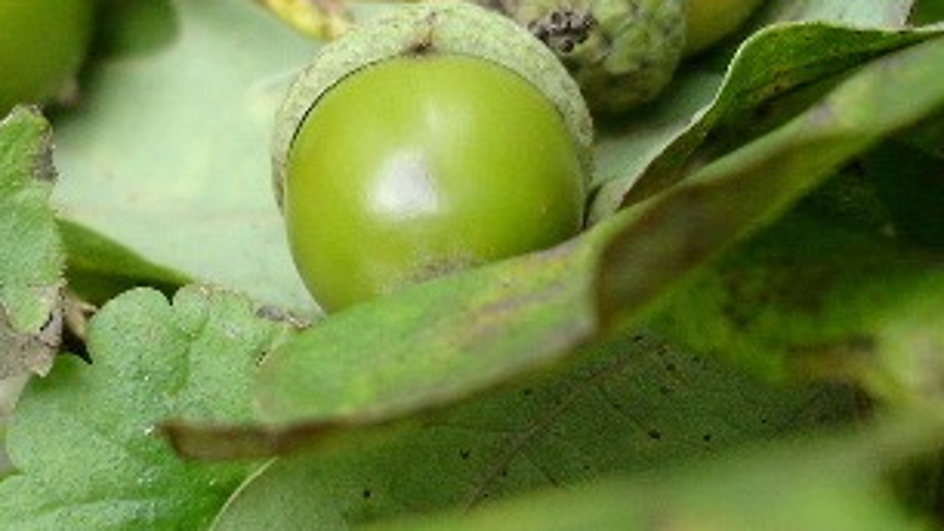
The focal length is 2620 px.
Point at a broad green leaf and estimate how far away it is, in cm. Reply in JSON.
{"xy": [504, 449], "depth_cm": 13.2}
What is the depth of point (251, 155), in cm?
16.1
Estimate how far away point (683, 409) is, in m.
0.13
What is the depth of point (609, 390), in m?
0.13
